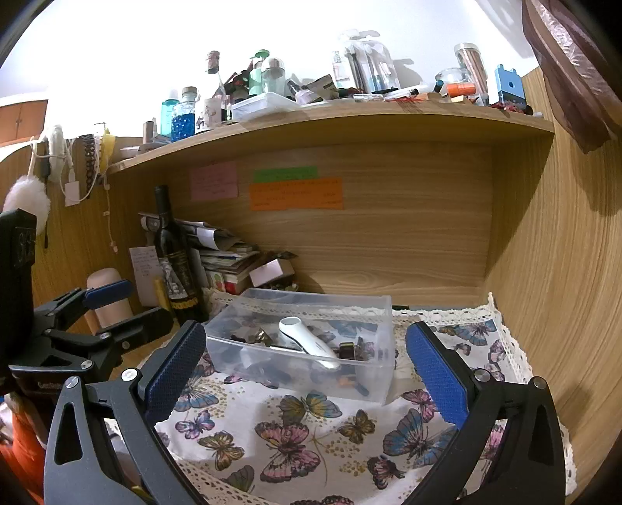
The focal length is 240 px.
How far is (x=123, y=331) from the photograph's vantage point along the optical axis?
10.4cm

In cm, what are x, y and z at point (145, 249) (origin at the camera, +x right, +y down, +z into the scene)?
(-36.0, -1.7, 45.7)

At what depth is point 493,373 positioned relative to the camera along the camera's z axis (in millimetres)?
239

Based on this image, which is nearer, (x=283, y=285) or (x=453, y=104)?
(x=453, y=104)

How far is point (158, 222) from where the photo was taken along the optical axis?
453mm

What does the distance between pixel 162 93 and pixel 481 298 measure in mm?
1035

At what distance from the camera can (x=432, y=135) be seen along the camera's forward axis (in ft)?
0.991

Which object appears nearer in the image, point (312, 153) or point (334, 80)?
point (334, 80)

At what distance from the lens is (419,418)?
0.213 metres

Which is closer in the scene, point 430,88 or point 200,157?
point 430,88

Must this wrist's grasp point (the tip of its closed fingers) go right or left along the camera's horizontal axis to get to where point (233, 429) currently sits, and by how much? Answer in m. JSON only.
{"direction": "left", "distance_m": 0.086}

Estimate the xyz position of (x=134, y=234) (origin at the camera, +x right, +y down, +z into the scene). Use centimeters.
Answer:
(-40.3, -5.5, 46.3)

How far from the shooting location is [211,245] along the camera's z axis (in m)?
0.454

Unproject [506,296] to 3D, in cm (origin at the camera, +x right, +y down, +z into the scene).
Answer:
(35.0, 6.9, 30.3)

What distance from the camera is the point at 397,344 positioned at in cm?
35.4

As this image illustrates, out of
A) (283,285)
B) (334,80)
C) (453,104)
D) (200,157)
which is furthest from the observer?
(283,285)

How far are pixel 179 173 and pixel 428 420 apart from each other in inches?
28.74

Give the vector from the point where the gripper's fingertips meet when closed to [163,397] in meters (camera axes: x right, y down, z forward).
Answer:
(-0.050, 0.012, -0.067)

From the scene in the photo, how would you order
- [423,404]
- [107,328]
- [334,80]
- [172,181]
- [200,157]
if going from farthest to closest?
1. [172,181]
2. [200,157]
3. [334,80]
4. [423,404]
5. [107,328]

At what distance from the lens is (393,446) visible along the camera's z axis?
185mm

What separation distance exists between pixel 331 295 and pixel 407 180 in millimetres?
262

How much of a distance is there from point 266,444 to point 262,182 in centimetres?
47.8

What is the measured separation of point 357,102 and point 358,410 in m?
0.351

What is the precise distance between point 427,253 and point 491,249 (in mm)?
144

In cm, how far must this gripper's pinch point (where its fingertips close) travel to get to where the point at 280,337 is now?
29.8

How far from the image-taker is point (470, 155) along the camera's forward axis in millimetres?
352

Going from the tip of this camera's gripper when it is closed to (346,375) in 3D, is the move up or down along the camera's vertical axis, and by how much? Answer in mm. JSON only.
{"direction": "down", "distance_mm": 100}
